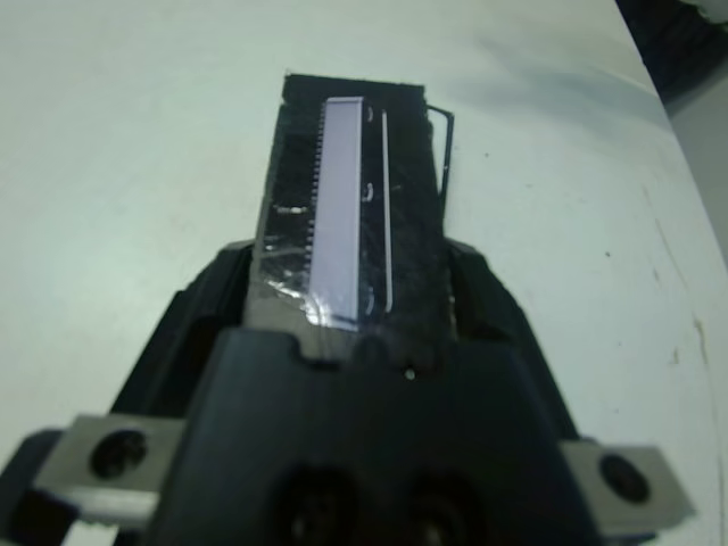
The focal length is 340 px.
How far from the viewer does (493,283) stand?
8.8cm

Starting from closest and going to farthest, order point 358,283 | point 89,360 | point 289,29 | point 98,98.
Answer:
point 358,283 < point 89,360 < point 98,98 < point 289,29

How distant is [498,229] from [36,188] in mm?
237

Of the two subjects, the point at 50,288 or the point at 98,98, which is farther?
the point at 98,98

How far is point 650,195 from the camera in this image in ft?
0.76

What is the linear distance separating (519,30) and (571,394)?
33.0cm

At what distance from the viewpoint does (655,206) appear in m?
0.23

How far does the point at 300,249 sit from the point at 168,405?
4.7cm

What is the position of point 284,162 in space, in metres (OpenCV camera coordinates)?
(-0.019, -0.035, 0.103)

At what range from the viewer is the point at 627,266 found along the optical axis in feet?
0.64

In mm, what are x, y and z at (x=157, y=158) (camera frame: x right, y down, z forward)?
(-101, -62, 177)

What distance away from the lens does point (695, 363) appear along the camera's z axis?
0.17 metres

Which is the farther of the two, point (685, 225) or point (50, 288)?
point (685, 225)

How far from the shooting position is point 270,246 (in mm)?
92

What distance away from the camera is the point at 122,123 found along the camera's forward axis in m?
0.18

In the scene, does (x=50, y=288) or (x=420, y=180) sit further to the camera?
(x=50, y=288)

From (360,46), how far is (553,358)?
26.1 centimetres

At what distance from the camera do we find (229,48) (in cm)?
23.7

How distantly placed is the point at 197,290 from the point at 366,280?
0.04 metres

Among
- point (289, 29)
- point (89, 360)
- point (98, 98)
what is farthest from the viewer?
point (289, 29)

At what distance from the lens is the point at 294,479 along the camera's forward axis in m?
0.04

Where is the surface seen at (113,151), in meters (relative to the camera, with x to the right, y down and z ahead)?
(-0.122, -0.064, 0.174)

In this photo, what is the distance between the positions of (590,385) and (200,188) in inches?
8.46
